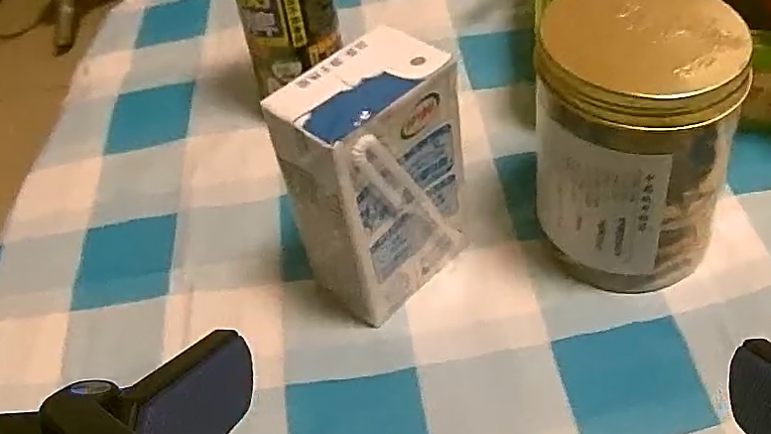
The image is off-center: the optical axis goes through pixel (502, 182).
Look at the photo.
Prompt: Find the gold-lidded jar in the camera frame (x right, y down, z forward) and report its coordinates in cm.
Response: 5.2, -3.8, 25.5

